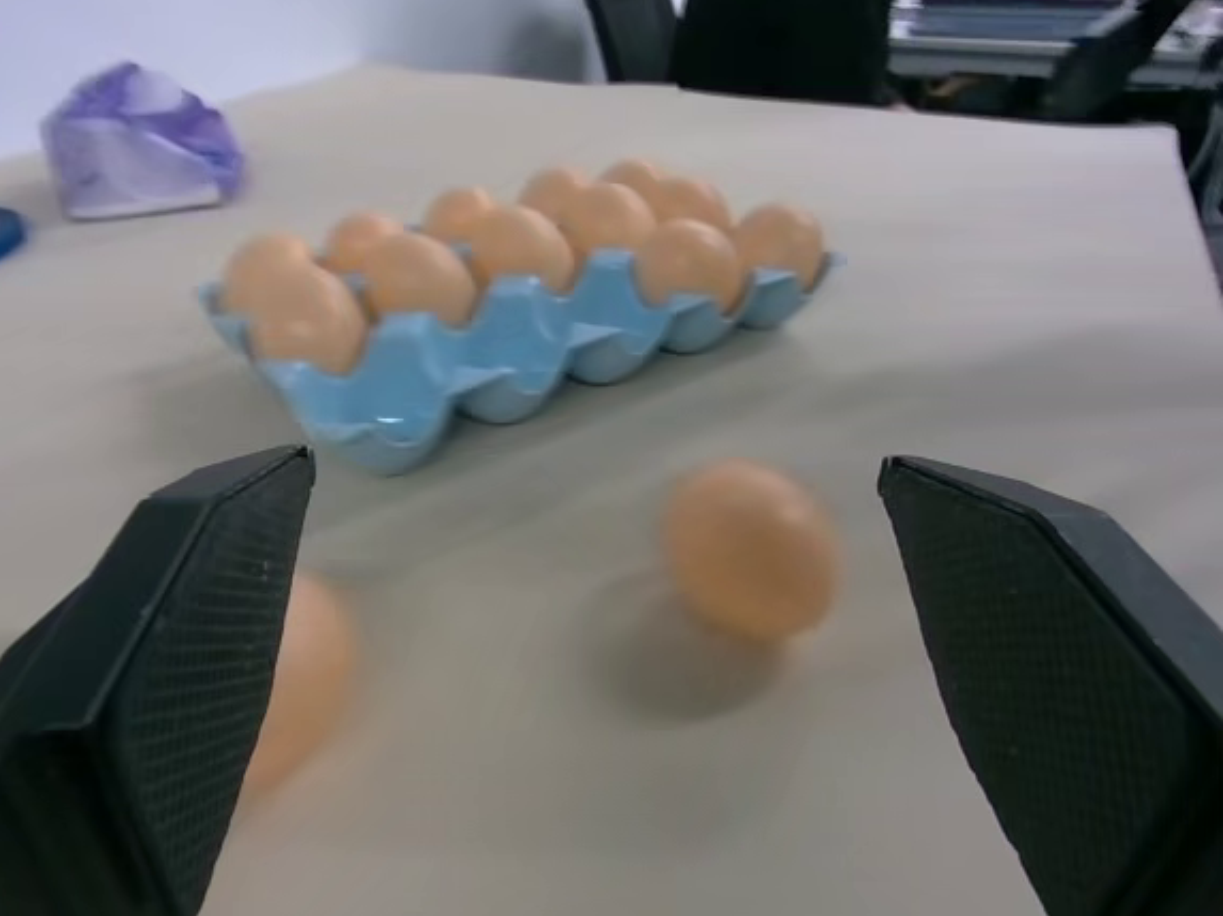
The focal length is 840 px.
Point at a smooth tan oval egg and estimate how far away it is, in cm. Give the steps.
Position in the image: (775, 235)
Endpoints: (739, 226), (825, 257)
Size in pixels = sqrt((825 - 739)^2 + (257 - 226)^2) = 91 px
Real size ≈ 3.8 cm
Distance = focal length * real size / size in pixels = 840 * 3.8 / 91 = 35.1 cm
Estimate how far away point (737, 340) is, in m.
0.350
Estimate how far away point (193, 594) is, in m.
0.069
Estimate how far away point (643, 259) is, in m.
0.330
